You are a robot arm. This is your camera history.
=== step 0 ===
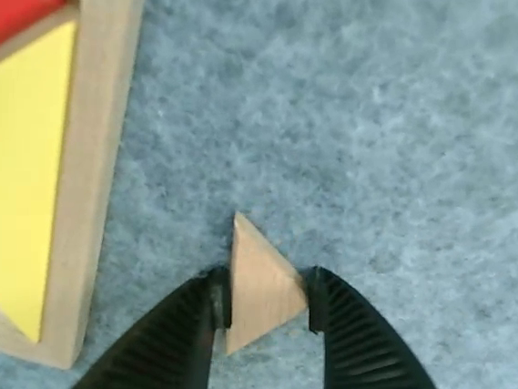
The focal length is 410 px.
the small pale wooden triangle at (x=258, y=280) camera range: 11 centimetres.
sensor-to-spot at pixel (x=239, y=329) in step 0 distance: 12 centimetres.
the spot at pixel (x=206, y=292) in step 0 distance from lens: 11 centimetres.
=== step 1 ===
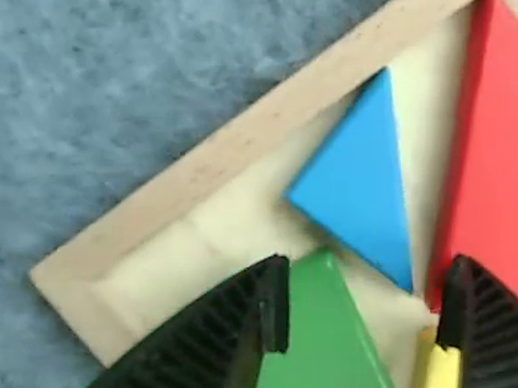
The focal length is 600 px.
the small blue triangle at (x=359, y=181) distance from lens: 12 centimetres.
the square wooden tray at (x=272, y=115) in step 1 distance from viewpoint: 12 centimetres.
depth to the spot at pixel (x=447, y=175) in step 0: 10 centimetres.
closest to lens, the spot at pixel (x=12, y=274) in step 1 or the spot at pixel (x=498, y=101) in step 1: The spot at pixel (x=498, y=101) in step 1.
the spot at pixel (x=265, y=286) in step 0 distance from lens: 11 centimetres.
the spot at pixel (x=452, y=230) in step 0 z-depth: 11 centimetres.
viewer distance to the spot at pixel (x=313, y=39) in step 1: 12 centimetres.
